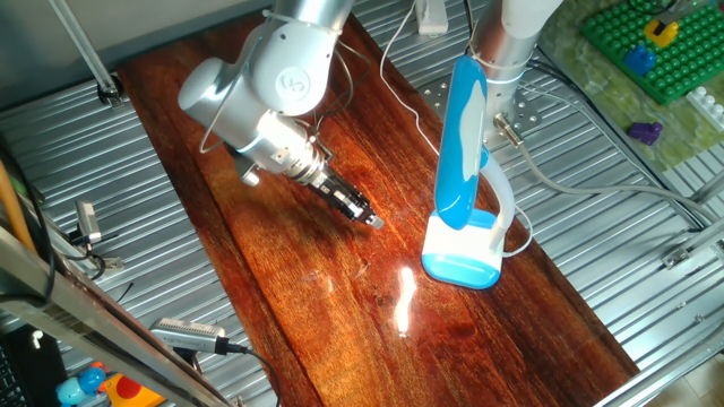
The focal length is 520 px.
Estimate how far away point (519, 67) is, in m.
1.045
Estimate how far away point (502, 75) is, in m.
1.055
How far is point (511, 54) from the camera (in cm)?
100.5
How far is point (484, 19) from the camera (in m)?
0.995
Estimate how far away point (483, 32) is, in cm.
100.5
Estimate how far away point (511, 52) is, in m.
1.000
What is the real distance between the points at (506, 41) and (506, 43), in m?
0.006
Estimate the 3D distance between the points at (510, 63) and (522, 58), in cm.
2.3
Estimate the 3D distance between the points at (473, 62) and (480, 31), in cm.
7.6
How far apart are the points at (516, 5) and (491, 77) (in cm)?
19.6
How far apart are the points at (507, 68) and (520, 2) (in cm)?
17.1
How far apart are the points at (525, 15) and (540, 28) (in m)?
0.070
